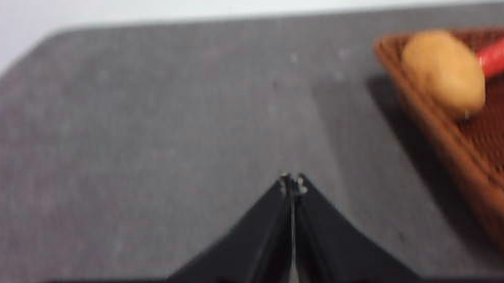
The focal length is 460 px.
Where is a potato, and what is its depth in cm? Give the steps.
Position in the image: (441, 64)
Opposite edges: (413, 36), (482, 106)
Size in pixels = √((482 − 413)² + (106 − 36)²) = 98 px
Actual size ≈ 8.8 cm
Distance = focal length × actual size / size in pixels = 460 × 8.8 / 98 = 41.3 cm
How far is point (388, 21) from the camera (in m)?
0.714
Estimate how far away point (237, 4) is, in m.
0.743
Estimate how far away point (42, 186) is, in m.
0.367
